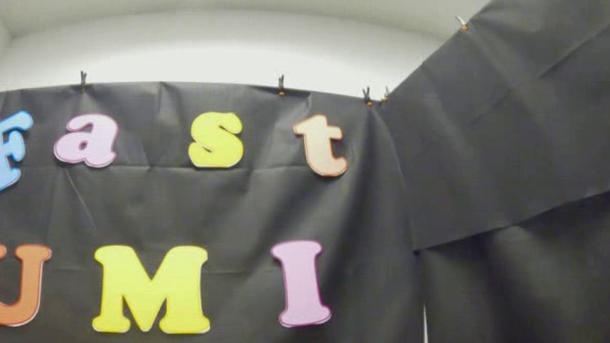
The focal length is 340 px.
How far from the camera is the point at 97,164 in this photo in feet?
3.355

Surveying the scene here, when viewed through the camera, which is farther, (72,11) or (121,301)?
(72,11)

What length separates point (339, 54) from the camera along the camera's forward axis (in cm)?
225.8

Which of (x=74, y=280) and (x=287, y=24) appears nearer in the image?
(x=74, y=280)

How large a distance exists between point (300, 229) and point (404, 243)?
42.4 centimetres

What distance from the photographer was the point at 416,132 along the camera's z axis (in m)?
1.312

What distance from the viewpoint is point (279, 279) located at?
1.045 meters

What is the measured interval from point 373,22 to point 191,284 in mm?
2829

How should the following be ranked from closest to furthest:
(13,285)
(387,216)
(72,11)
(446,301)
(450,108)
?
(13,285) → (446,301) → (450,108) → (387,216) → (72,11)

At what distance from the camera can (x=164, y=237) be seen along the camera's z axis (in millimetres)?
1002

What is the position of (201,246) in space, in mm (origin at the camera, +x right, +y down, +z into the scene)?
(-344, 281, 1036)

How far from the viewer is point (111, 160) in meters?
1.055

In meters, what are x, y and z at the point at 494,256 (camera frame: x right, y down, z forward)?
(0.591, 0.247, 0.848)

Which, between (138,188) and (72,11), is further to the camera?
(72,11)

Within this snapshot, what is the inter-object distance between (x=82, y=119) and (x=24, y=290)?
775 millimetres

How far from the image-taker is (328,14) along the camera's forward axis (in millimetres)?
2569

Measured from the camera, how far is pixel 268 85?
4.960ft

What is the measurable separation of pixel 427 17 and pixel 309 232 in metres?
2.724

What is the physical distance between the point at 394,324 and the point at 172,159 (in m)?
1.075

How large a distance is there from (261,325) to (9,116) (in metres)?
1.371

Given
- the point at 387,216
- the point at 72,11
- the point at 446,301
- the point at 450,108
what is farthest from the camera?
the point at 72,11

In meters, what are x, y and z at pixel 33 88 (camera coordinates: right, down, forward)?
(-1.125, -0.489, 1.039)

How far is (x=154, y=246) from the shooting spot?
0.970 metres
